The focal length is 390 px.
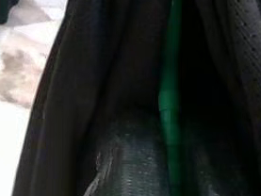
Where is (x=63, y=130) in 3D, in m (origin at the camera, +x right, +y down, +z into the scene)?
(-0.016, 0.008, 0.092)

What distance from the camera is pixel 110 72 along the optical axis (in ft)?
0.297

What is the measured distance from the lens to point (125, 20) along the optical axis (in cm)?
8.6

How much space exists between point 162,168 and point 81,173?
3.0 cm

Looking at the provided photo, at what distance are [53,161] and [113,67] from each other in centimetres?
2.8

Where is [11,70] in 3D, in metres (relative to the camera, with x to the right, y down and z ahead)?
(-0.375, -0.085, 1.214)

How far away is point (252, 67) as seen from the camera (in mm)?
62

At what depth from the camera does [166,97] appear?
0.089m

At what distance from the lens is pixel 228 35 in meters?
0.069

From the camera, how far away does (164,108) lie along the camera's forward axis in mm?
88

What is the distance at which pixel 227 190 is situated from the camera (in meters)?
0.061

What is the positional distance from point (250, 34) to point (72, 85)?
0.043 m

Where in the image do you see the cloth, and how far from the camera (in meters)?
(90, 123), 0.092 meters

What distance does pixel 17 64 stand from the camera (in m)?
1.237
